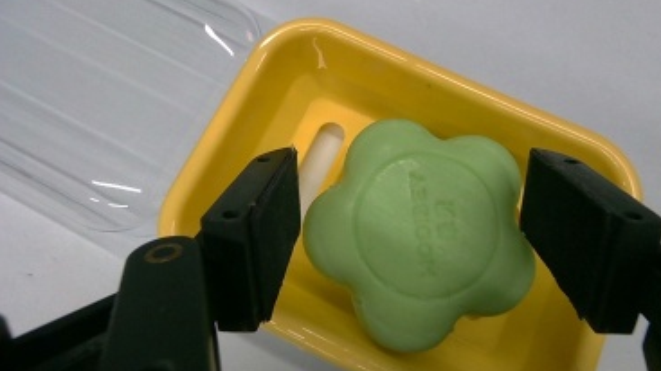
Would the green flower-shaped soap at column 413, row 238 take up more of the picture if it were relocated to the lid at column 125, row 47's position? no
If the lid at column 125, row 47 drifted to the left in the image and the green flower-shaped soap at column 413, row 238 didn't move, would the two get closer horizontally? no
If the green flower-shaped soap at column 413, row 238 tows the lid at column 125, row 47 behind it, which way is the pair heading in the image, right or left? right
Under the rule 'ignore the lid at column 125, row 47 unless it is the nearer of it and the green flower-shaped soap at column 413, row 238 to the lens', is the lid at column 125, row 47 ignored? yes
